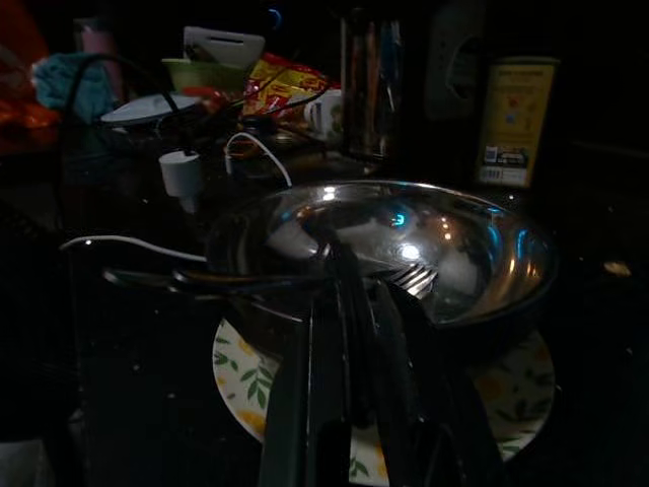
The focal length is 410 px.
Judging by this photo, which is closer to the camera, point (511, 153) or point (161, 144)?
point (511, 153)

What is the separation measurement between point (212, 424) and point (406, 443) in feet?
0.507

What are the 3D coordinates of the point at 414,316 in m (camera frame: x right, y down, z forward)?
(0.018, 0.017, 0.086)

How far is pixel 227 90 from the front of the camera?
1.003m

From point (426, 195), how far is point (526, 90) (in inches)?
11.19

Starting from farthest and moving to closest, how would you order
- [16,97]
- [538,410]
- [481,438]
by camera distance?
[16,97], [538,410], [481,438]

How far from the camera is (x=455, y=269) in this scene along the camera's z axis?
0.215m

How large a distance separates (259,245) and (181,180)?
169mm

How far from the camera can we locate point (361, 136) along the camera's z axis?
0.473m

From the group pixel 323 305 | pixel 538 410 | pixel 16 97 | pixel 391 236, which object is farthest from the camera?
pixel 16 97

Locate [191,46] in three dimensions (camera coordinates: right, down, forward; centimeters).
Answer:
(-31.0, -42.9, 93.3)

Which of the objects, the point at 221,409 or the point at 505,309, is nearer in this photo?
the point at 505,309

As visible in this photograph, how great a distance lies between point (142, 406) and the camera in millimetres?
203

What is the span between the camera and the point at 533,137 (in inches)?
18.11

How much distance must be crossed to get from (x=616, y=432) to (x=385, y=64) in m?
0.359

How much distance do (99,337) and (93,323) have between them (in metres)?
0.019

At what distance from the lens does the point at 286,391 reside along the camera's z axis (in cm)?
7.1

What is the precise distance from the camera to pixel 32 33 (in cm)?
87.1

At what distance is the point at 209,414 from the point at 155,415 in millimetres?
26

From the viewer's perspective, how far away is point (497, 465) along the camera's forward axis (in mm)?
61

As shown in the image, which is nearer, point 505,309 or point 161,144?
point 505,309

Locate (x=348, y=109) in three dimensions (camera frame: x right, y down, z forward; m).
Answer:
(0.024, -0.147, 0.481)

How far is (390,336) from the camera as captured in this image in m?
0.082
